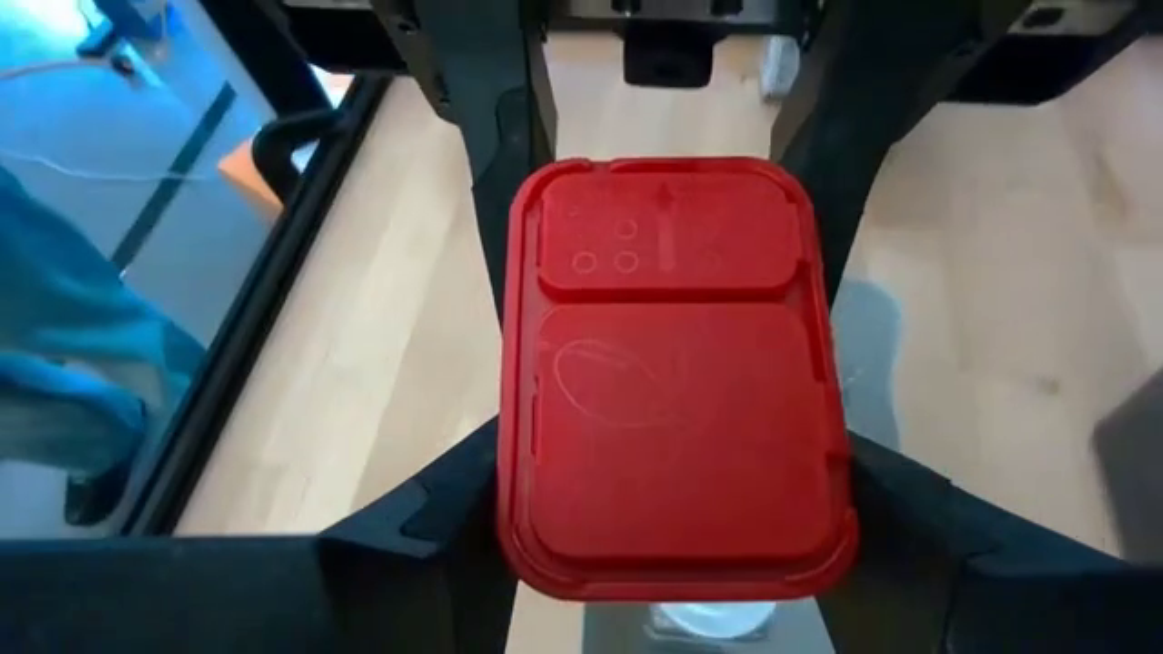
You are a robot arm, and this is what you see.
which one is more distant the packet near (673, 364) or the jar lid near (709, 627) the jar lid
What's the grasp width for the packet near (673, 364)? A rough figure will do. about 4 centimeters
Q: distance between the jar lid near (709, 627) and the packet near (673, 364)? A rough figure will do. about 24 centimeters
